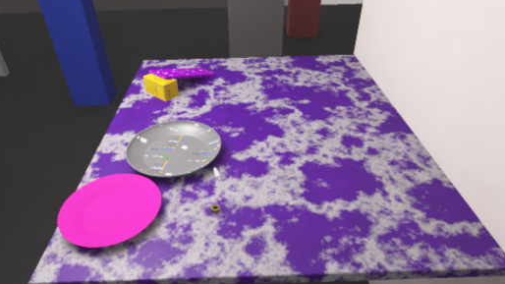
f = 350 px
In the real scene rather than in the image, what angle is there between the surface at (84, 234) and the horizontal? 20 deg.
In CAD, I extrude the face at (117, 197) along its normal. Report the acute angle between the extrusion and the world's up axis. 1 deg.
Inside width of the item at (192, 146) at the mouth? 10.3 inches.
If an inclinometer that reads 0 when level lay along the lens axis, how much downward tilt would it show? 36 deg.
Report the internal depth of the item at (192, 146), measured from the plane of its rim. 1.0 inches.
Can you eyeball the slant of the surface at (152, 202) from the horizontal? 23 deg.
